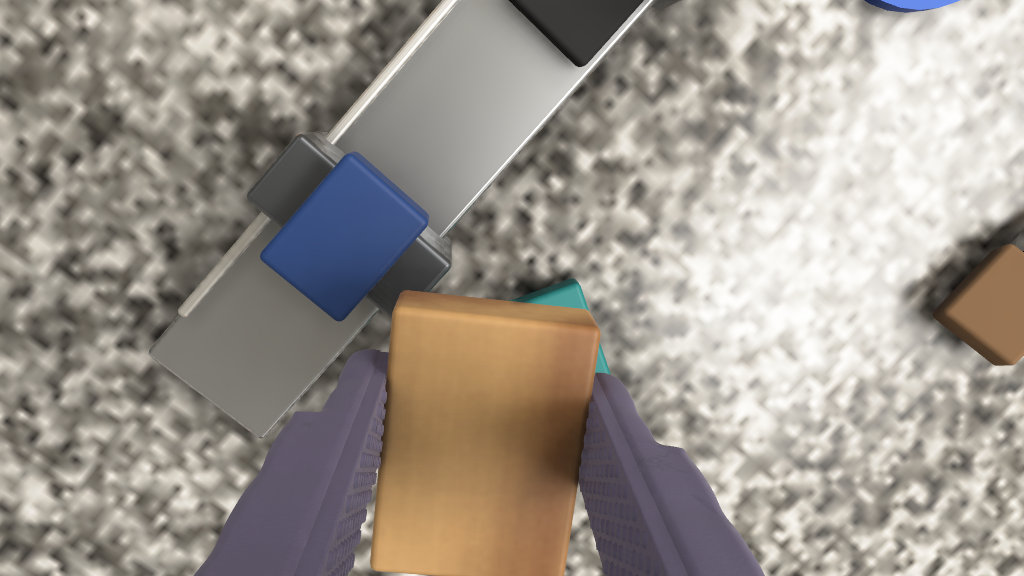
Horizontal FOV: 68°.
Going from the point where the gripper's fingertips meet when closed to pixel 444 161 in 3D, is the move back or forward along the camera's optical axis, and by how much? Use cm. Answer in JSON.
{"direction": "forward", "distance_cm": 5.0}

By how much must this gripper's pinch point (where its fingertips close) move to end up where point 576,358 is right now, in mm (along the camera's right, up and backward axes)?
(23, 14, 23)

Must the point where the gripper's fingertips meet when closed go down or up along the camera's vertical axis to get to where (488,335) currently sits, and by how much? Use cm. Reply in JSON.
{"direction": "up", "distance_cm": 2.0}

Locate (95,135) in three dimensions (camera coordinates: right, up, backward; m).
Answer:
(-0.142, 0.052, -0.261)

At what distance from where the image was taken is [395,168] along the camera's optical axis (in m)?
0.26

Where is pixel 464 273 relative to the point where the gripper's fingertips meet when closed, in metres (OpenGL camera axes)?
(-0.010, 0.036, -0.075)

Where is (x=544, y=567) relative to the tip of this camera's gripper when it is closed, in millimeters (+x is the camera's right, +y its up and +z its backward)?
(16, -40, 10)

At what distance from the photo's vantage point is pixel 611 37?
25.1 centimetres

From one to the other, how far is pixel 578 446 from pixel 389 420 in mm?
47

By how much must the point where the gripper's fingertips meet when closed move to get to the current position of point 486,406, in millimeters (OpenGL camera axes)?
(1, 2, 21)

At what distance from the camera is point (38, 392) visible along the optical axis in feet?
0.92

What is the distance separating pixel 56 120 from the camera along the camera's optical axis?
0.26 metres

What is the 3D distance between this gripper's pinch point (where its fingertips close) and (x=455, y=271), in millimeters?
84

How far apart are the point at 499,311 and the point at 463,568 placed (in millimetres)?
67

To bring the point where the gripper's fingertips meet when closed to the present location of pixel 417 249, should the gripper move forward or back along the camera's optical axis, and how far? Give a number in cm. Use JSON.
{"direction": "forward", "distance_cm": 2.6}

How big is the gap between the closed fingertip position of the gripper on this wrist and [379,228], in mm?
57

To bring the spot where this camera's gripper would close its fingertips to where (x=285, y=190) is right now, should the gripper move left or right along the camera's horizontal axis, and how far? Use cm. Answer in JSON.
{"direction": "left", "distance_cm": 5.9}

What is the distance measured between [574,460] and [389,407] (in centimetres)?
4.7

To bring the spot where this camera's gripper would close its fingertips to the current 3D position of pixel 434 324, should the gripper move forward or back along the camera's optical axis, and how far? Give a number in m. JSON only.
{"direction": "back", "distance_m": 0.026}

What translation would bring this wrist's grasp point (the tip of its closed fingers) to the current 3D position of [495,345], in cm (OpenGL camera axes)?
(0.4, 1.7, 2.4)
